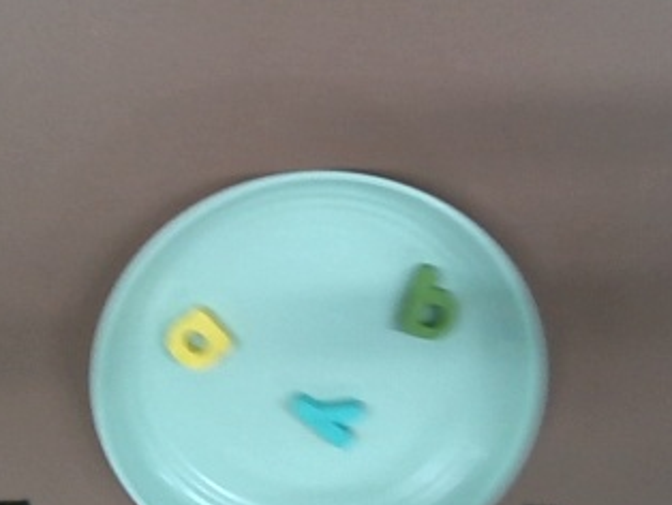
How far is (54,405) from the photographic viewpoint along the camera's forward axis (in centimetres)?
39.1

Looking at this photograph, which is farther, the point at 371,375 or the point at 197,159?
the point at 371,375

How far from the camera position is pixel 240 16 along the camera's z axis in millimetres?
341

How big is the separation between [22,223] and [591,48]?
259 mm

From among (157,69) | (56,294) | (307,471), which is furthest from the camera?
(307,471)

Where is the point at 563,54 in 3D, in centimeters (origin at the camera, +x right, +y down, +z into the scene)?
(9.8, -8.5, 35.3)

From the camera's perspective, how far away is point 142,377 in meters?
0.375

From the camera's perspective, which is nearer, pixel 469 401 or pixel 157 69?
pixel 157 69

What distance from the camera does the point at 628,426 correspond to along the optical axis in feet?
1.346

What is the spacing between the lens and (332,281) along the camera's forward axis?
1.223ft

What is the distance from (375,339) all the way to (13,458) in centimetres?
18.2

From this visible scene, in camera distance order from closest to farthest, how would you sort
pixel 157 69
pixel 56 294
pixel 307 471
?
pixel 157 69 < pixel 56 294 < pixel 307 471

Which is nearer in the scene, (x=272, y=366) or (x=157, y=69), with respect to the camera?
(x=157, y=69)

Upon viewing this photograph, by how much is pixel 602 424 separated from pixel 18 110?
309 millimetres

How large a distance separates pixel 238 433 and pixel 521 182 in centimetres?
17.5

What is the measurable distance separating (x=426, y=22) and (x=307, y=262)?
0.380 feet

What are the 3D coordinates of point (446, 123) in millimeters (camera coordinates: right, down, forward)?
(48, -57, 359)

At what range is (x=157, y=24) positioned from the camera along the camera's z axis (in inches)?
13.40

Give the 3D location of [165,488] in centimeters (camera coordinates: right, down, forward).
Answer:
(-7.9, 11.0, 38.8)

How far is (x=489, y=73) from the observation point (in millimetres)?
354

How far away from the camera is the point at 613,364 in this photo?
1.310ft

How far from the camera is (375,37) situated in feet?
1.138

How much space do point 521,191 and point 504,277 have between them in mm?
41
